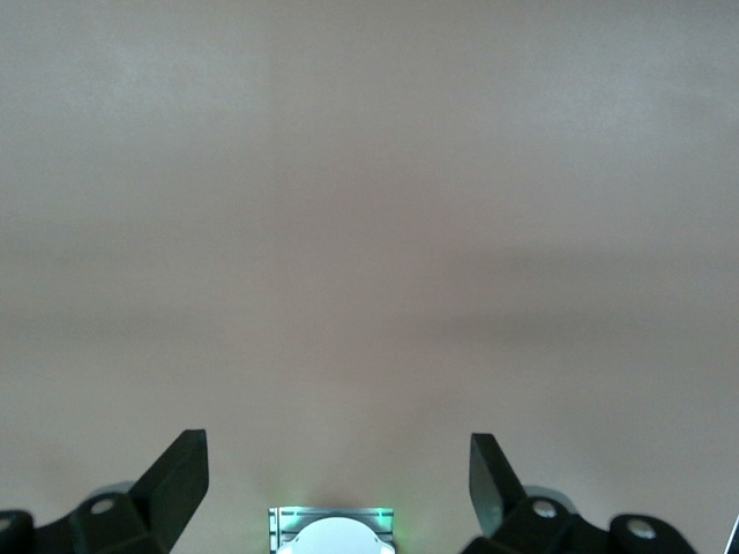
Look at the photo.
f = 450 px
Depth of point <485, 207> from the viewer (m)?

0.572 meters

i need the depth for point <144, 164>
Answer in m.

0.542 meters

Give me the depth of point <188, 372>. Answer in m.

0.624 meters

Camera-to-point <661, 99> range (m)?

0.541 meters

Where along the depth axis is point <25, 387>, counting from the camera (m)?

0.622 meters

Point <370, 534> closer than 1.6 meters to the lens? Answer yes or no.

Yes

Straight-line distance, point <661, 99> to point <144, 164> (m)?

0.636 meters

